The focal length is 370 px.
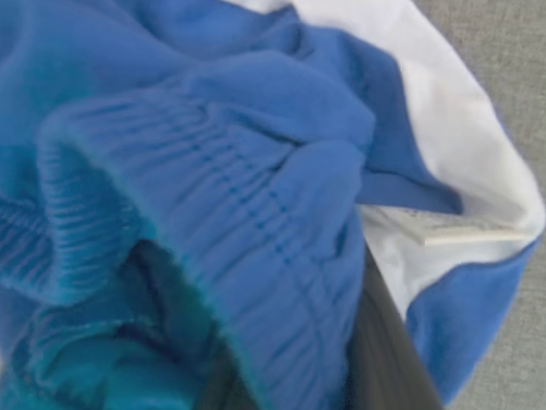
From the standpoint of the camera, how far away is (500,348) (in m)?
0.116

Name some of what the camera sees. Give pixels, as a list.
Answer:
- garment (145, 116)
- small white tag (455, 228)

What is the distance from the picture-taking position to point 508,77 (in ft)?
0.320

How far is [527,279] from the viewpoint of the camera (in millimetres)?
110

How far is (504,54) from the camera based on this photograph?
0.096m

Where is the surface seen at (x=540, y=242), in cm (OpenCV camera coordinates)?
(8.0, 1.2, 10.6)

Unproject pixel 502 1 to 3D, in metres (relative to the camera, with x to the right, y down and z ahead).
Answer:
(0.063, -0.056, 0.094)

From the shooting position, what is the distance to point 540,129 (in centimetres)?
9.8

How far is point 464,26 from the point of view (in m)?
0.097

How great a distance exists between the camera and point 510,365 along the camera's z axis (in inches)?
4.57

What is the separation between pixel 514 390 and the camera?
118 mm
